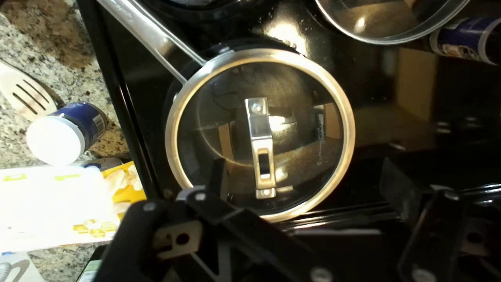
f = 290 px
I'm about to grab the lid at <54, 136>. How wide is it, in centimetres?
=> The breadth of the lid at <54, 136> is about 6.9 cm.
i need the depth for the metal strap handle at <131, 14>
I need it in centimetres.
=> Relative to the camera, the metal strap handle at <131, 14> sits at a depth of 23.7 cm.
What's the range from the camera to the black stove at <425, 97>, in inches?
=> From the lens, the black stove at <425, 97> is about 16.1 in away.
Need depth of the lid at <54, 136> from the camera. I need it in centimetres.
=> The z-distance from the camera to the lid at <54, 136> is 36.1 cm.
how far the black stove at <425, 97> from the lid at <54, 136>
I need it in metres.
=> Between the black stove at <425, 97> and the lid at <54, 136>, the distance is 0.499 m.
